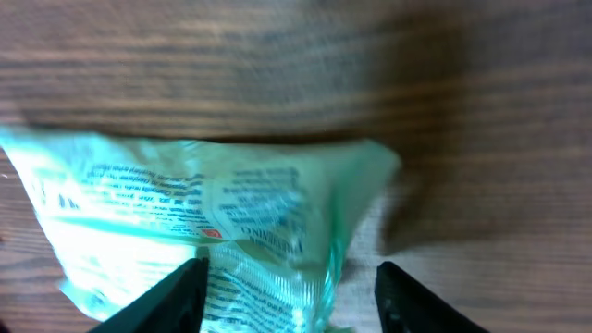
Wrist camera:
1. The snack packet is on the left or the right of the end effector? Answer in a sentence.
For alignment with the snack packet, the direction of travel is left.
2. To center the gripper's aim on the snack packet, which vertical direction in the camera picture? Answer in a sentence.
To be aimed dead at the snack packet, I should move in my camera view up.
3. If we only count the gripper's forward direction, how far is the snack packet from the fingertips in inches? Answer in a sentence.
Projected onto the approach axis, the distance from the fingertips to the snack packet comes to 0.5 inches.
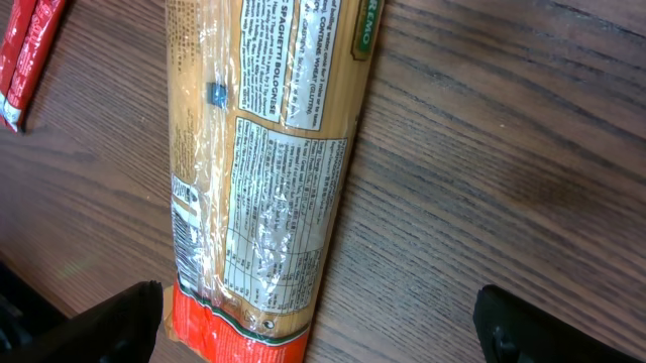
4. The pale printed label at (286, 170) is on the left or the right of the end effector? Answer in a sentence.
For alignment with the pale printed label at (286, 170), the direction of travel is left.
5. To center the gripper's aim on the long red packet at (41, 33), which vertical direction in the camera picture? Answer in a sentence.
To be aimed dead at the long red packet at (41, 33), I should move in my camera view up.
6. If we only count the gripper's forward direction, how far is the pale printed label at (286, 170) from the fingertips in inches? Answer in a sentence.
Projected onto the approach axis, the distance from the fingertips to the pale printed label at (286, 170) comes to 1.4 inches.
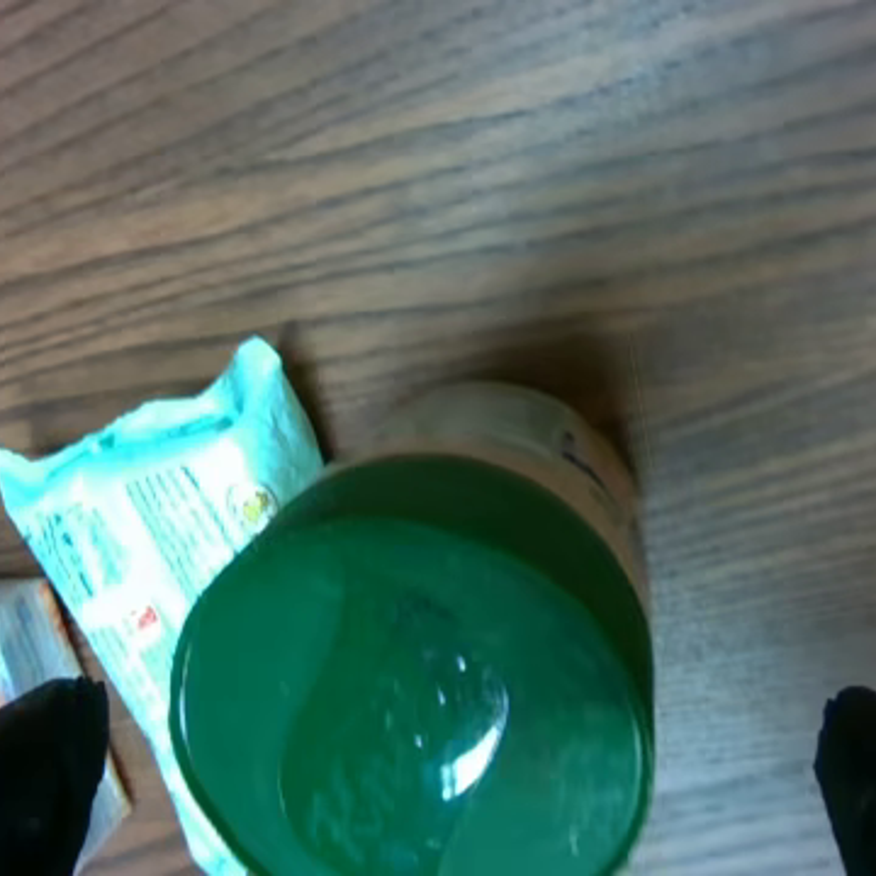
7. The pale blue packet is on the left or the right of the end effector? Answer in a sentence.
For alignment with the pale blue packet, the direction of travel is left.
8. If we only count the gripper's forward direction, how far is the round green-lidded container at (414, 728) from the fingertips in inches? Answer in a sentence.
Projected onto the approach axis, the distance from the fingertips to the round green-lidded container comes to 0.2 inches.
